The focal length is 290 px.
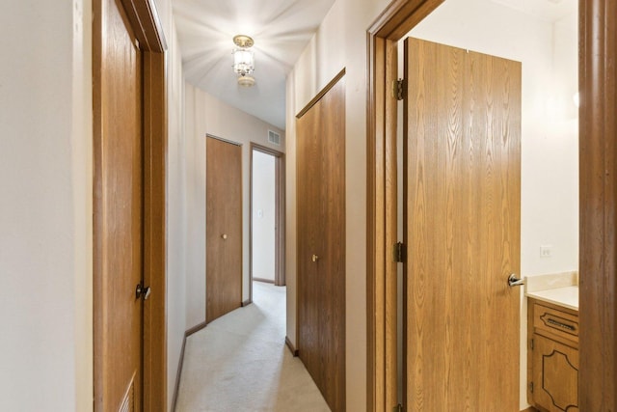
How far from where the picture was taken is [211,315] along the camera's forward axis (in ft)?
11.3

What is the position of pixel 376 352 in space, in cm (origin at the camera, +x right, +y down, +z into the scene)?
(32, 70, 140)

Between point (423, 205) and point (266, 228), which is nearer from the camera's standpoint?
point (423, 205)

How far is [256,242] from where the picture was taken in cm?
542

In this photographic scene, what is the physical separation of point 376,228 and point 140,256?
113cm

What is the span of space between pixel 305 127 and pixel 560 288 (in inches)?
84.3

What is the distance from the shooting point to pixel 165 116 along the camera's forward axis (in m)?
1.50

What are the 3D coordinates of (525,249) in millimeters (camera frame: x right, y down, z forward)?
(1397, 279, 1888)

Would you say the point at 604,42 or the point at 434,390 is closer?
the point at 604,42

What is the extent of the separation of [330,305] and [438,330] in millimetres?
715

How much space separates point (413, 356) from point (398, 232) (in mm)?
592

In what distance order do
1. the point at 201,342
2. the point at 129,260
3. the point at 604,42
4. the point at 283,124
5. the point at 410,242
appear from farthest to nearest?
the point at 283,124
the point at 201,342
the point at 410,242
the point at 129,260
the point at 604,42

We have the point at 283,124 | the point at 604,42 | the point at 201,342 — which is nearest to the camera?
the point at 604,42

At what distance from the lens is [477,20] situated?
5.79 feet

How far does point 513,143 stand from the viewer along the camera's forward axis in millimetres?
1619

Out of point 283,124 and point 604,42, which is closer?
point 604,42

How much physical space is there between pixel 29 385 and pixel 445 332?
5.07 ft

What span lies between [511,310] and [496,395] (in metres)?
0.46

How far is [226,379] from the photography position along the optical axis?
2.29m

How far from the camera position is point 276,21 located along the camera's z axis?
2.04 meters

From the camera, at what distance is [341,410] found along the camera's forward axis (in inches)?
68.9

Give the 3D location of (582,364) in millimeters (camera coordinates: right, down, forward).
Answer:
(596, 343, 638)

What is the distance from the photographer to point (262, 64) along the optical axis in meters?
2.66
